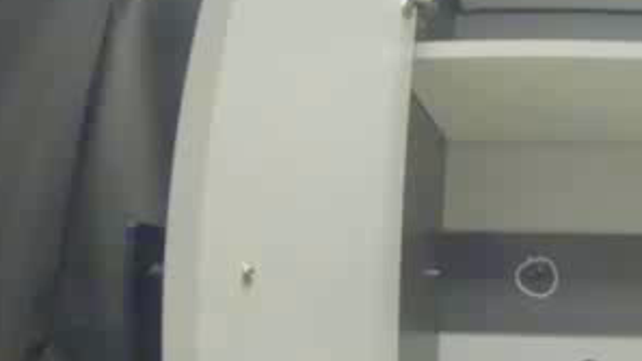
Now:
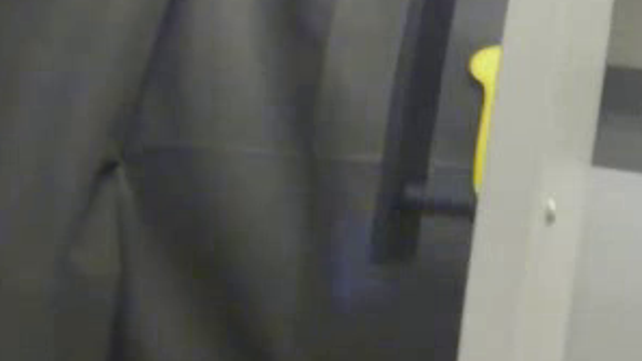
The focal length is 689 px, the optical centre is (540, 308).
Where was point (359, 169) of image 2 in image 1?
hidden
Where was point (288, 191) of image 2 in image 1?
out of view
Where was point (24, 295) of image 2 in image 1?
out of view
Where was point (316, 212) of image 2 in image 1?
out of view
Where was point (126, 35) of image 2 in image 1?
[37, 217]
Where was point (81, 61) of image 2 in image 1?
out of view
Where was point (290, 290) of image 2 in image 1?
out of view
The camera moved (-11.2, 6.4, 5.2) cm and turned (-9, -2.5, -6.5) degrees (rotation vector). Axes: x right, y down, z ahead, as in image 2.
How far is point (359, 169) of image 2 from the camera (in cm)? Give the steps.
Match in image 1: hidden, so can't triangulate
Depth by eye ≈ 85.4 cm
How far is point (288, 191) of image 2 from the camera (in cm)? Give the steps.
Match in image 1: out of view, so can't triangulate
Depth by eye ≈ 85.7 cm
